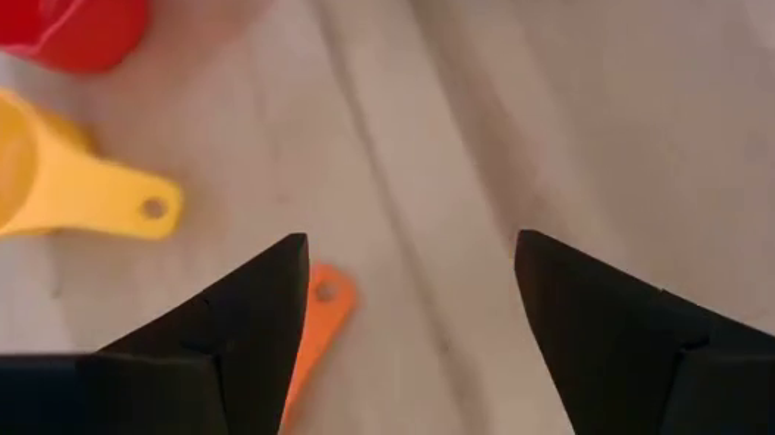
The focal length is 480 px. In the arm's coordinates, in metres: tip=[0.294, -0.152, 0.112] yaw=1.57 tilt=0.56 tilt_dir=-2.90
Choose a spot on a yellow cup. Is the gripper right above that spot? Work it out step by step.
Yellow cup: pixel (6, 177)
Spot straight below the gripper: (431, 262)
Gap right in the picture ~ -0.226 m
Gap up in the picture ~ 0.047 m
Picture right, in the arm's axes = (cos(yaw), sin(yaw)) = (cos(1.57), sin(1.57)) = (0.001, 1.000)
Picture up, in the arm's axes = (-sin(yaw), cos(yaw)) = (-1.000, 0.001)
Move = gap right * picture right + gap up * picture up = -0.226 * (0.001, 1.000) + 0.047 * (-1.000, 0.001) = (-0.047, -0.226) m
Goal = tip + move = (0.294, -0.152) + (-0.047, -0.226) = (0.247, -0.378) m
Distance to move = sqrt((-0.047)**2 + (-0.226)**2) = 0.231 m
Lined up (within 0.02 m)? 0.231 >= 0.02, so no
